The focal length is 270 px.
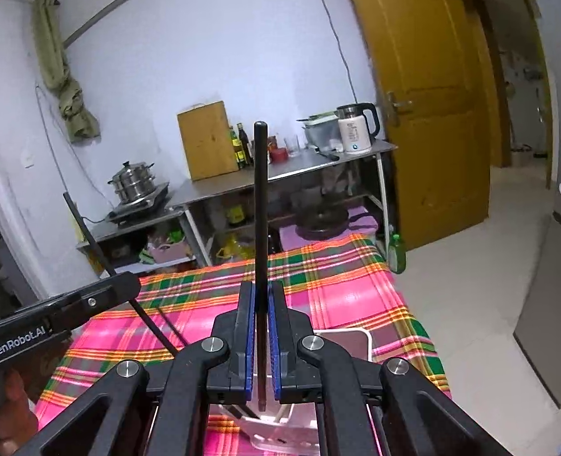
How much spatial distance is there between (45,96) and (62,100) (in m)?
0.151

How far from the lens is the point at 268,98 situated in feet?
4.975

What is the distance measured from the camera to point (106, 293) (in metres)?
0.138

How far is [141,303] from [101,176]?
1.426m

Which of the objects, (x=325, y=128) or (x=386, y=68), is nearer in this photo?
(x=386, y=68)

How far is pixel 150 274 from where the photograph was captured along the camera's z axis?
1379mm

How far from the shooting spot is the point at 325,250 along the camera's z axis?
651mm

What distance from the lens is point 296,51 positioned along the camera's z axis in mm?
1407

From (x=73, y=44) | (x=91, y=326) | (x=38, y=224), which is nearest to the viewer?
(x=91, y=326)

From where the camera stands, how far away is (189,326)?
1.647ft

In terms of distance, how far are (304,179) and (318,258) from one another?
108.9 cm

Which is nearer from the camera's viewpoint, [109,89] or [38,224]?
[38,224]

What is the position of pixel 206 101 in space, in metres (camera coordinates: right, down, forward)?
(-0.438, -0.770, 1.494)

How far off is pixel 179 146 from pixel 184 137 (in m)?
0.078

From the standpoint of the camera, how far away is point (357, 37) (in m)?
1.378

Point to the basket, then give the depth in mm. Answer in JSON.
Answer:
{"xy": [344, 336], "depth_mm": 258}

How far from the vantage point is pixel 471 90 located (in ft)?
4.024

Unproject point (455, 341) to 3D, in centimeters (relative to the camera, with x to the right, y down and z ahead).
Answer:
(79.9, 51.0, 97.6)
